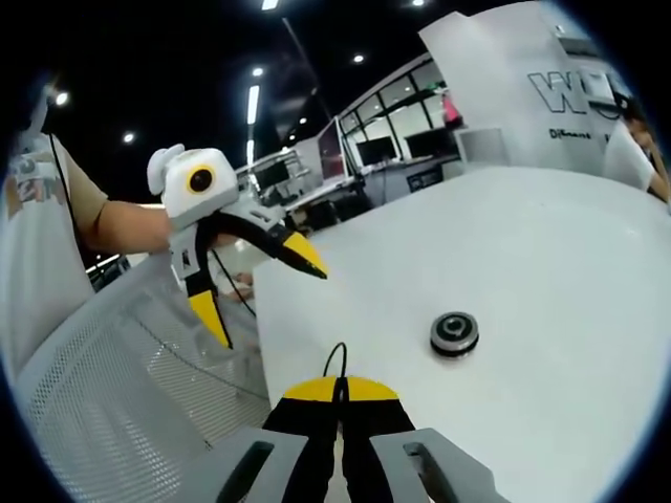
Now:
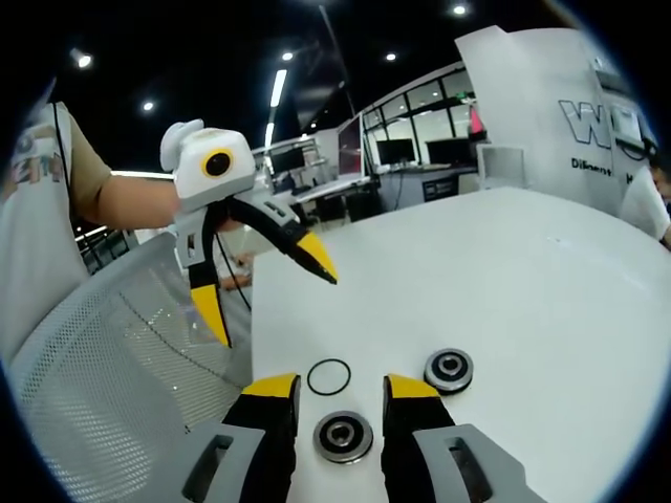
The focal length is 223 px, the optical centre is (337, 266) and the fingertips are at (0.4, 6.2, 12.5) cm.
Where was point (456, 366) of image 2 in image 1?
[460, 326]
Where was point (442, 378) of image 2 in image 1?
[449, 339]
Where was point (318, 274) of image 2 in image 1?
[308, 271]
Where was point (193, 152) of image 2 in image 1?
[176, 172]
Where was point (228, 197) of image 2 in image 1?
[215, 212]
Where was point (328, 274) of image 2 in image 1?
[317, 269]
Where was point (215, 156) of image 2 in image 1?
[197, 173]
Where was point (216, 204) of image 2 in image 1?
[205, 220]
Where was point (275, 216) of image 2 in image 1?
[261, 223]
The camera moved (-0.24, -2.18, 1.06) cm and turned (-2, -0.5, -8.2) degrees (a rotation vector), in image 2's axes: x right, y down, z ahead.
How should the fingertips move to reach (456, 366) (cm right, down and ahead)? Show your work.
Same point in image 1: (460, 326)
Lens distortion: too large to triangulate
Depth ≈ 14.5 cm
Right of the camera ≈ 9.4 cm
Down from the camera ≈ 7.9 cm
Offset = (right, down, depth) - fingertips = (9.4, 7.9, 14.5) - (0.4, 6.2, 12.5) = (9.0, 1.7, 2.0) cm
Would the fingertips close on that exact spot? no
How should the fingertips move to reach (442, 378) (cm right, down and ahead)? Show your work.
Same point in image 1: (449, 339)
Lens distortion: too large to triangulate
Depth ≈ 14.2 cm
Right of the camera ≈ 8.1 cm
Down from the camera ≈ 8.7 cm
Offset = (right, down, depth) - fingertips = (8.1, 8.7, 14.2) - (0.4, 6.2, 12.5) = (7.7, 2.5, 1.7) cm
Would the fingertips close on that exact spot? no
